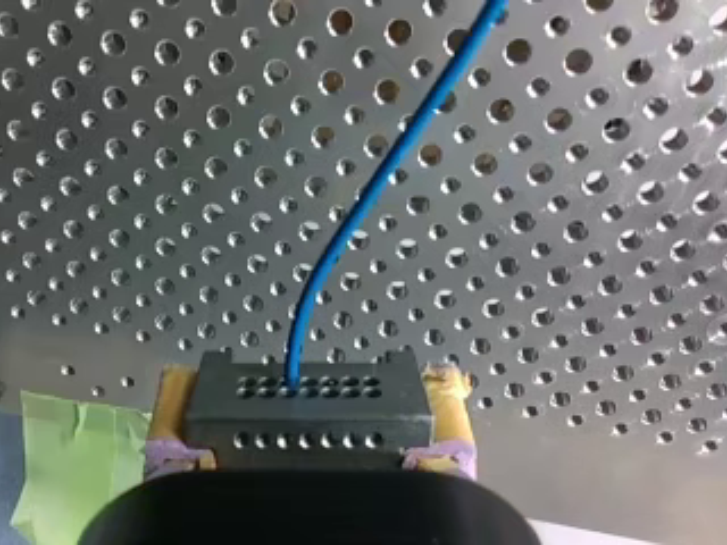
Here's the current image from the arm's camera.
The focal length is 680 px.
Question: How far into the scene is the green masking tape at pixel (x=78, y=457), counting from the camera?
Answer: 365 millimeters

